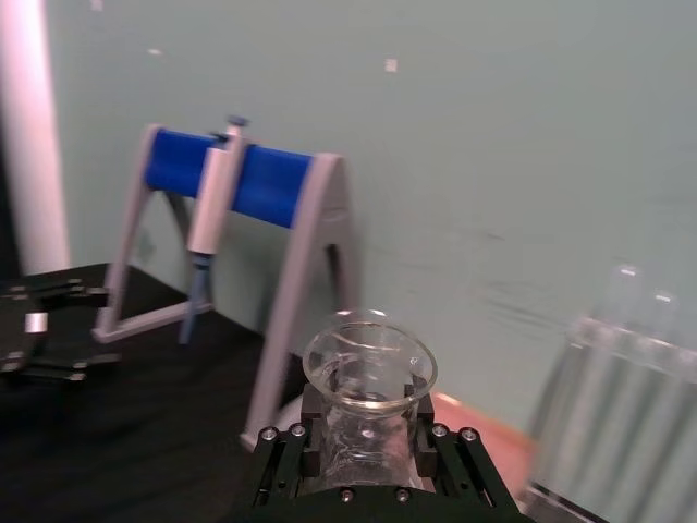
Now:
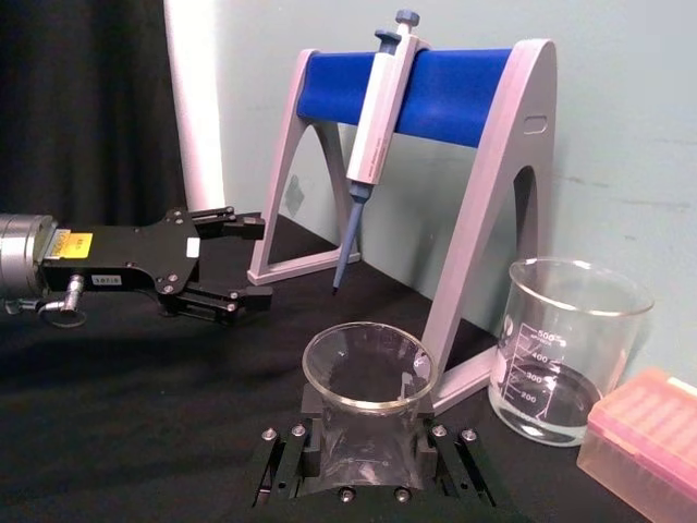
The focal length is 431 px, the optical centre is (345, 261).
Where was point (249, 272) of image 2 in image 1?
[98, 332]
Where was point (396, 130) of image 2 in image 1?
[233, 208]
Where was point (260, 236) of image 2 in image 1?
[104, 304]
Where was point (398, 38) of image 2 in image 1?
[228, 138]
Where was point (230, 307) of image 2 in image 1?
[73, 377]
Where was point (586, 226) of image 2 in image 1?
[384, 282]
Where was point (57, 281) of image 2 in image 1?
out of view
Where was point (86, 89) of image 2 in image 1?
out of view
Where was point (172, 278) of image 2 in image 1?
[14, 355]
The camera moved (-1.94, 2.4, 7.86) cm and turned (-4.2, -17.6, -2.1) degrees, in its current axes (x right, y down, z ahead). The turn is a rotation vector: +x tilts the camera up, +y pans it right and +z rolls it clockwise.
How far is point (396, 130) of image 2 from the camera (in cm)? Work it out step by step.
Match in image 1: (233, 208)
Lens distortion: small
Without the rotation = (233, 208) rotated by (4.2, 17.6, 2.1) degrees = (370, 176)
Shift in y = 176 - 130 = 46 px
Pixels from centre = 176 - 261 = -85 px
Depth = (focal length * move down - pixels from centre * move ahead) / shift = (431 * 2.4 - (-85) * 7.86) / 46 = (1034.4 - (-668.1)) / 46 = 1702.5 / 46 = 37.0 cm
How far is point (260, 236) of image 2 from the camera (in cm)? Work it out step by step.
Match in image 1: (104, 304)
Lens distortion: small
Without the rotation = (104, 304) rotated by (4.2, 17.6, 2.1) degrees = (256, 264)
Shift in y = 264 - 236 = 28 px
Pixels from centre = 264 - 261 = 3 px
Depth = (focal length * move down - pixels from centre * move ahead) / shift = (431 * 2.4 - 3 * 7.86) / 28 = (1034.4 - 23.58) / 28 = 1010.82 / 28 = 36.1 cm
